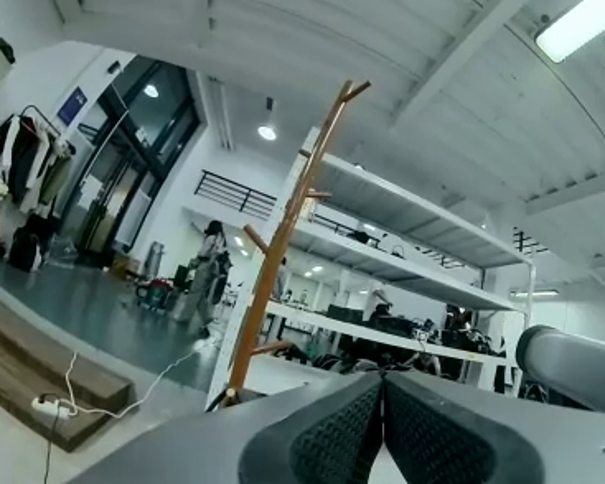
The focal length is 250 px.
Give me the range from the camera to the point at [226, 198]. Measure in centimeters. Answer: 694.7 centimeters.
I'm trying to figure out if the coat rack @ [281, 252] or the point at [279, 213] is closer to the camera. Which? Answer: The coat rack @ [281, 252].
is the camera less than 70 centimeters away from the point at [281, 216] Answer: No.
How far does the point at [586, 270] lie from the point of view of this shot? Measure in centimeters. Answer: 226.3 centimeters.
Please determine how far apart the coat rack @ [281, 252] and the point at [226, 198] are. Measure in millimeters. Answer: 6808 millimeters.
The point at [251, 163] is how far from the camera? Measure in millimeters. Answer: 7223 millimeters.
